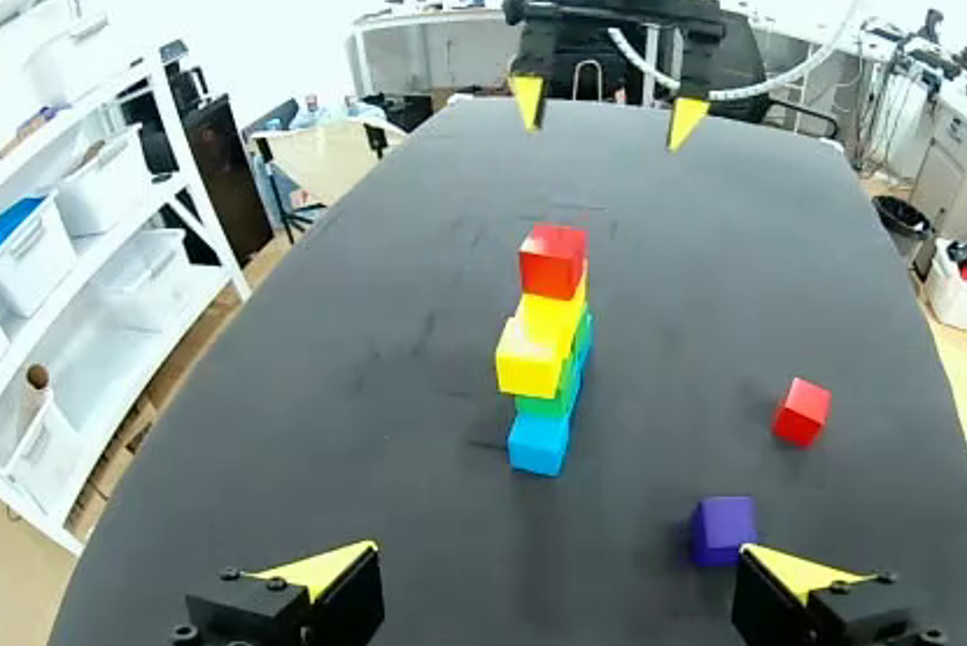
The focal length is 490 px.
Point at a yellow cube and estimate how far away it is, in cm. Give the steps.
Position in the image: (525, 360)
Edge pixels: (495, 355), (560, 360)
Apparent size = sqrt((560 - 495)^2 + (360 - 355)^2) = 65 px
True size: about 3.3 cm
Depth = focal length * true size / apparent size = 490 * 3.3 / 65 = 24.9 cm
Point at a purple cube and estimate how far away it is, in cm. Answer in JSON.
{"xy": [723, 518], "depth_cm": 25.0}
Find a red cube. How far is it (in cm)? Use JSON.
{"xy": [800, 418], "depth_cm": 29.7}
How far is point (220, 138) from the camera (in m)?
1.39
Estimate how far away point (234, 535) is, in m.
0.27
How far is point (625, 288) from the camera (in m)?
0.42
